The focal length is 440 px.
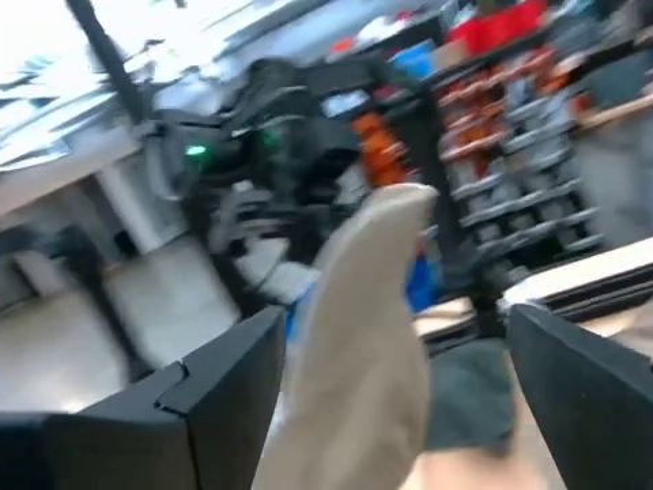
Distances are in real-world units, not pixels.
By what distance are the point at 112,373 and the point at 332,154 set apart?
361.1 centimetres

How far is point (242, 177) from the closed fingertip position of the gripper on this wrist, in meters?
0.329

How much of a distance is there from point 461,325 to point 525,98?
1.667 metres

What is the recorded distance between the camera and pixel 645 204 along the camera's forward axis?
7.429ft

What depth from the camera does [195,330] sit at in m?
3.560

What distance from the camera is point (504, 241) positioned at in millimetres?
2220

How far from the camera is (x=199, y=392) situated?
64mm

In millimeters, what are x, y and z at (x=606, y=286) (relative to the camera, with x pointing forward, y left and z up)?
(665, -443, -66)

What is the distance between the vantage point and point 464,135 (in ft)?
7.092

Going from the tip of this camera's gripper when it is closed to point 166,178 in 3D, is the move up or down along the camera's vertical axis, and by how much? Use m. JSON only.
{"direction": "up", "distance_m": 0.075}

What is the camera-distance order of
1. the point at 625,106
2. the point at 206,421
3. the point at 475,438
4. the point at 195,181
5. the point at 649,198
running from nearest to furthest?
the point at 206,421 < the point at 195,181 < the point at 475,438 < the point at 625,106 < the point at 649,198

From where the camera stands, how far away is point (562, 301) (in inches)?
26.89

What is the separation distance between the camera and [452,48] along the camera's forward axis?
2057 mm

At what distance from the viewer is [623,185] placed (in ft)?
9.201

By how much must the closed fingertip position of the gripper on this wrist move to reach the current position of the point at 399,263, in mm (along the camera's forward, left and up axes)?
(118, -21, 10)

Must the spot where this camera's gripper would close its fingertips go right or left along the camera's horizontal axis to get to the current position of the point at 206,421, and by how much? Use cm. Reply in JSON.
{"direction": "left", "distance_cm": 3.4}

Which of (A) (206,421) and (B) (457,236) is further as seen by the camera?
(B) (457,236)

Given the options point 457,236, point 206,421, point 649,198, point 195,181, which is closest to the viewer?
point 206,421

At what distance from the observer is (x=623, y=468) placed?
0.065m

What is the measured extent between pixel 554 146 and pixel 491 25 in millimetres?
635

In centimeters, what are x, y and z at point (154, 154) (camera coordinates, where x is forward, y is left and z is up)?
(39.3, 15.0, 7.9)

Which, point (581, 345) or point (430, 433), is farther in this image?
point (430, 433)

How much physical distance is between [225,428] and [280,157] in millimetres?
333

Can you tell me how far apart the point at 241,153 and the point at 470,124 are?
6.477ft

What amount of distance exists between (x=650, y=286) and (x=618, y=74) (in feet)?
5.669

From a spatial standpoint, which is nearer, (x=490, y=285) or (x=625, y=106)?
(x=490, y=285)

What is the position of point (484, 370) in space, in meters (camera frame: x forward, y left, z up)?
(0.586, -0.217, -0.172)
